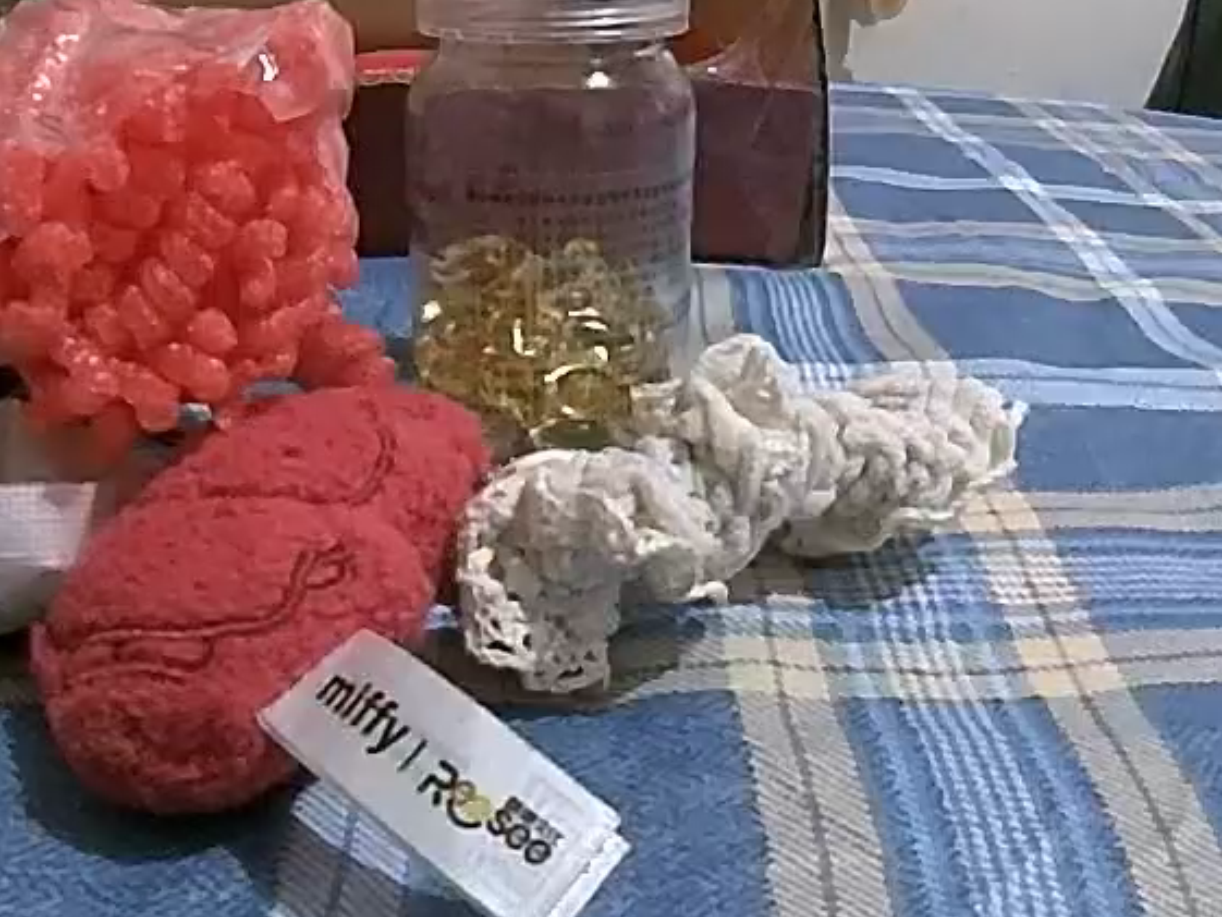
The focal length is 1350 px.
**The tag at (523, 846) from the red fluffy soft toy at (306, 521), distance? Answer in inches. Tell me briefly.**
My estimate is 1.7 inches.

**Work out whether the tag at (523, 846) or the red fluffy soft toy at (306, 521) is the more distant one. Tell me briefly.**
Looks like the red fluffy soft toy.

**Ignore everything else; how wide is the tag at (523, 846)? Answer in inches. Tell me briefly.**
Somewhere near 0.5 inches.

